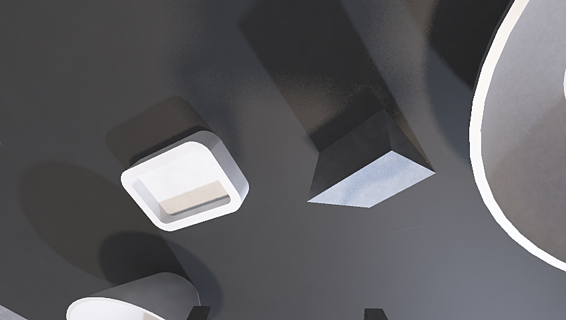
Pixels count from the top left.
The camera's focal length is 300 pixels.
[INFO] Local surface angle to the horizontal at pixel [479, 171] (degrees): 0
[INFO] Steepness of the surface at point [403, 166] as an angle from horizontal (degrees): 45
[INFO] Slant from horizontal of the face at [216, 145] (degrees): 90
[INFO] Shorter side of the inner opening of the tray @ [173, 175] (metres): 0.042
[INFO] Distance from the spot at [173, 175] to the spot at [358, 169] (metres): 0.136
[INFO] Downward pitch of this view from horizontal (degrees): 58
